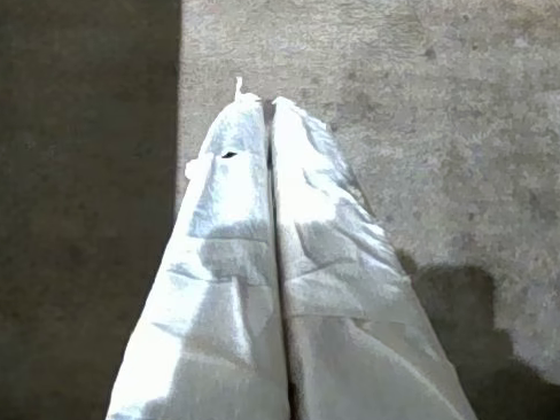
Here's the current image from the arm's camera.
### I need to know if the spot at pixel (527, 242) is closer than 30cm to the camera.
No

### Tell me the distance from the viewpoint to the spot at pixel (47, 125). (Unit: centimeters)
58.1

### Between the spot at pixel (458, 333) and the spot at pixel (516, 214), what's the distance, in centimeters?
10.8

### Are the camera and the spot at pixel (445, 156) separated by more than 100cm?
No

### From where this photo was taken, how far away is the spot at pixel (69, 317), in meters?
0.595

